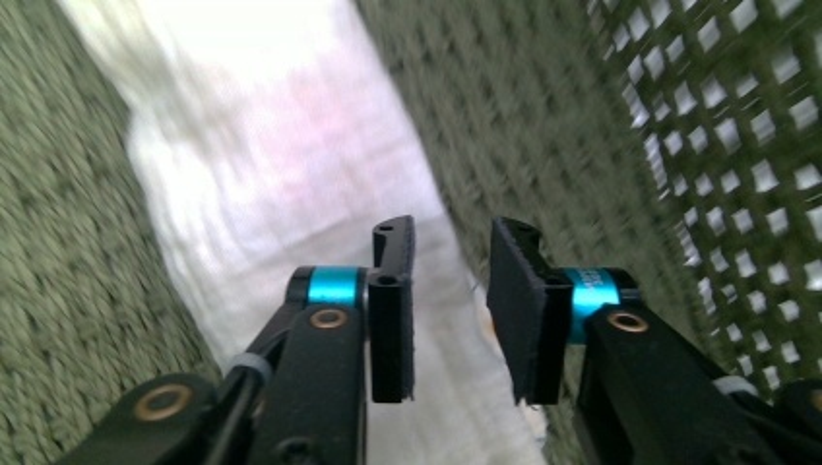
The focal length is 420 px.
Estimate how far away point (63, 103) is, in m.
0.121
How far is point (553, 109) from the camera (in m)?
0.139
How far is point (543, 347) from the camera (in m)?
0.078
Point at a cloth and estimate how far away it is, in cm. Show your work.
Pixel: (278, 157)
Edge pixels: (175, 282), (431, 179)
Span in pixels = sqrt((431 - 175)**2 + (282 - 179)**2) = 276 px
Real span ~ 8.3 cm
Depth = focal length * real span / span in pixels = 420 * 8.3 / 276 = 12.6 cm
